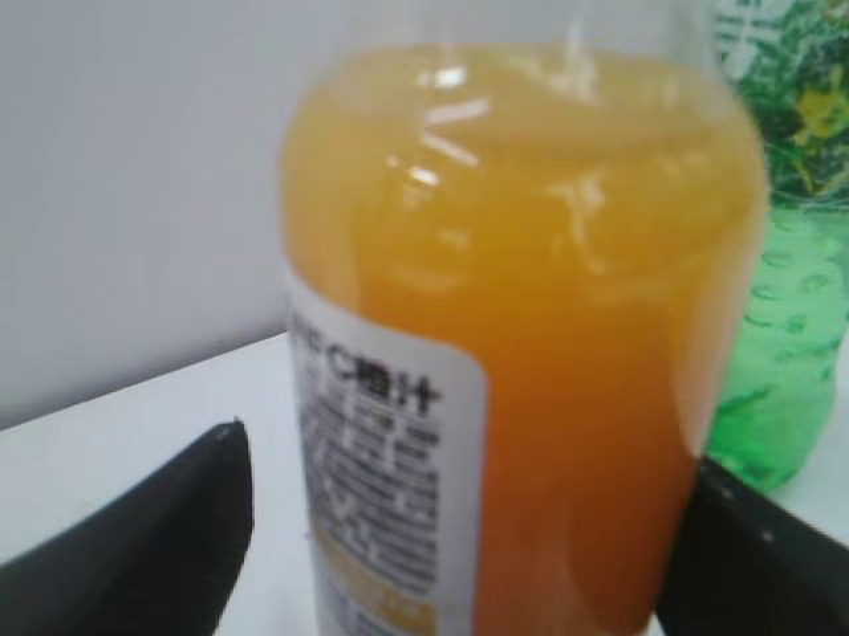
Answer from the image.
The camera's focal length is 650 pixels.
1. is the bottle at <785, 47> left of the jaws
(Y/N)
N
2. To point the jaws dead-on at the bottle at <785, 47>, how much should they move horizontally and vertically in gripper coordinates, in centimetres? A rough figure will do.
right: 7 cm and up: 7 cm
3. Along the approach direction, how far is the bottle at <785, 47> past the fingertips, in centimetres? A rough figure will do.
4 cm
